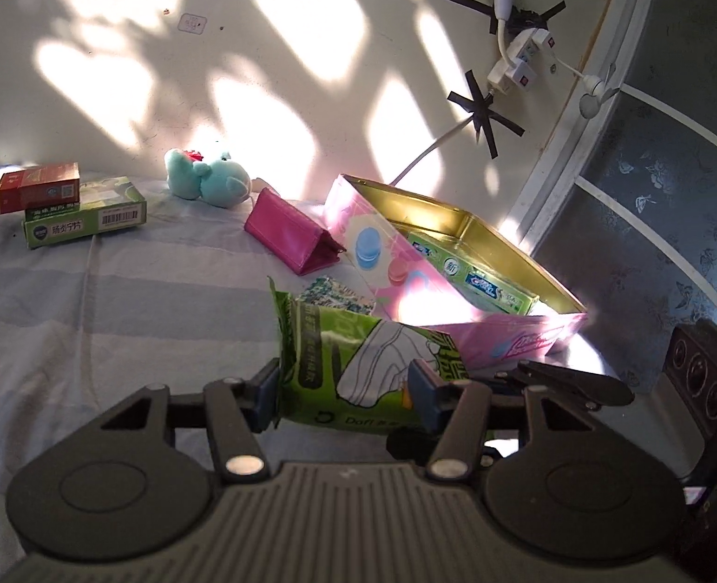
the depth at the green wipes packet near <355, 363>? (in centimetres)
roughly 14.9 centimetres
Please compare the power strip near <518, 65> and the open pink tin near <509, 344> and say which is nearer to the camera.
the open pink tin
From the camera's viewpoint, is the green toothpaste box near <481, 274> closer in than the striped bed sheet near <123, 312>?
no
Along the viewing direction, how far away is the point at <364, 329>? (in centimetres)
roughly 16.1 centimetres
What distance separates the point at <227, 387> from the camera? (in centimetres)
roughly 9.5 centimetres
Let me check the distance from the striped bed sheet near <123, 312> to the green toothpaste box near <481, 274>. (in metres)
roughly 0.389 metres
